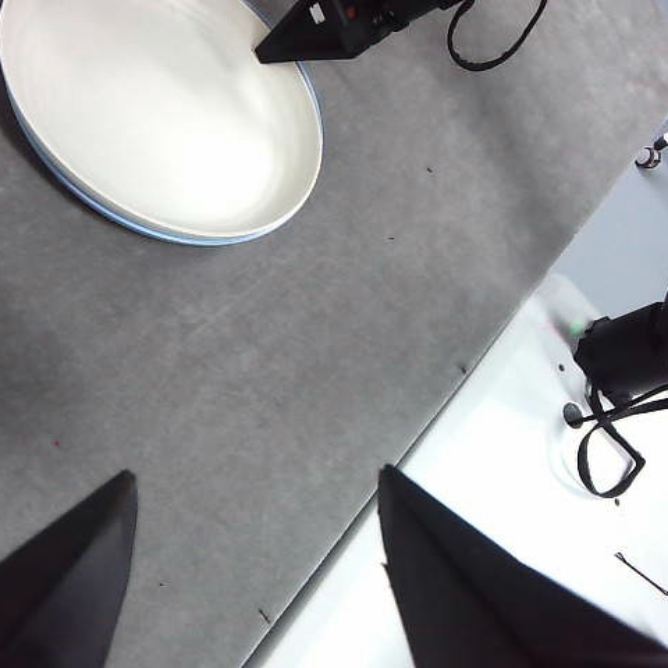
the white plate at (145, 100) along-axis offset from the fingertips	12.6 inches
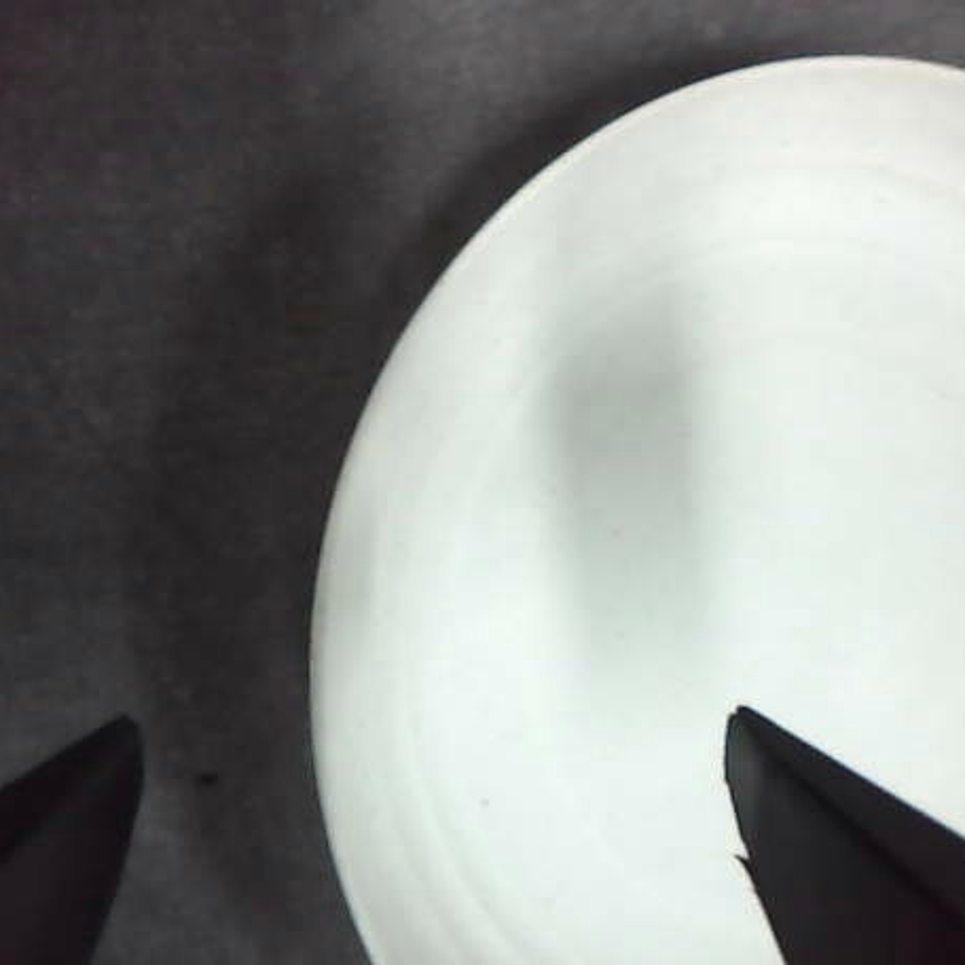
the white plate at (733, 428) along-axis offset from the fingertips	2.9 inches
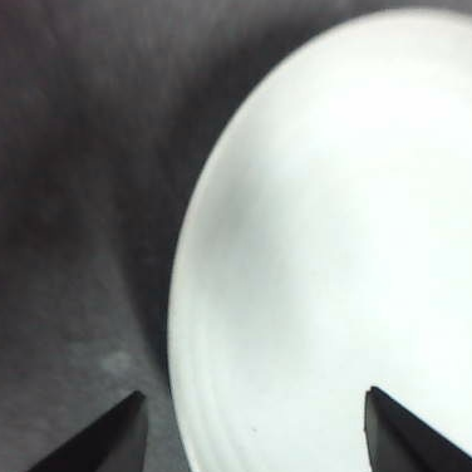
the white plate at (414, 225) along-axis offset from the fingertips	4.2 inches
